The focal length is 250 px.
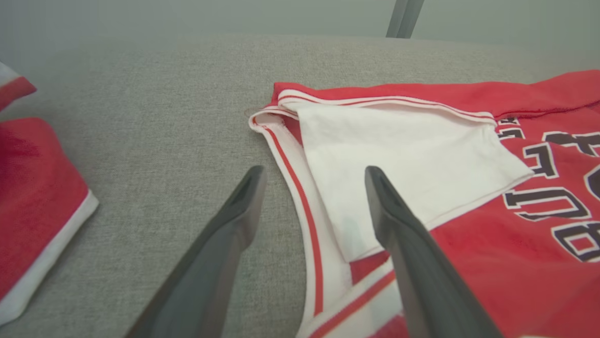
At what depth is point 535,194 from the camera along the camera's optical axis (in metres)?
0.15

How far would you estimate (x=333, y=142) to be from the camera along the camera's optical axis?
0.530ft

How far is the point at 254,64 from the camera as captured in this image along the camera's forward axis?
0.25 meters

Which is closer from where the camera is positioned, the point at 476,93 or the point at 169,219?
the point at 169,219

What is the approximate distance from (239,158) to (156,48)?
0.671 feet

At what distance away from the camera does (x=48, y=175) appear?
4.85 inches

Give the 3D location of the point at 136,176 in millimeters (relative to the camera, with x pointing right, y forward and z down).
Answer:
(-101, 157, 5)

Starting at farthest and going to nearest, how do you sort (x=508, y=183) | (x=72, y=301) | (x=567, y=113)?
(x=567, y=113) → (x=508, y=183) → (x=72, y=301)

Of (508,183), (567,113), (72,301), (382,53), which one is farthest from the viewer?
(382,53)

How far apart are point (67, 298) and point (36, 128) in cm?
9.0

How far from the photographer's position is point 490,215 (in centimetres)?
13.6

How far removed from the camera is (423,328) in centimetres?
5.6

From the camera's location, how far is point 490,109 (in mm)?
196

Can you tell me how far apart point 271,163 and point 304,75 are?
0.374 ft

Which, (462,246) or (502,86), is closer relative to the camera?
(462,246)

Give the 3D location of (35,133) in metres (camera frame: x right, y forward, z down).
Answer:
(-0.140, 0.129, -0.018)

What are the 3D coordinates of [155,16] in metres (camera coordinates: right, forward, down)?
(-0.321, 0.540, -0.338)

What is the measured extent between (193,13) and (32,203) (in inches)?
22.53

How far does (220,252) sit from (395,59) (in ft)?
0.93

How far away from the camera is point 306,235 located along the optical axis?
137 millimetres

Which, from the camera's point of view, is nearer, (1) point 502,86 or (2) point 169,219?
(2) point 169,219

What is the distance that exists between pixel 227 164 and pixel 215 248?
0.10 meters

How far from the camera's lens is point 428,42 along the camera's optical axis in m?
0.34
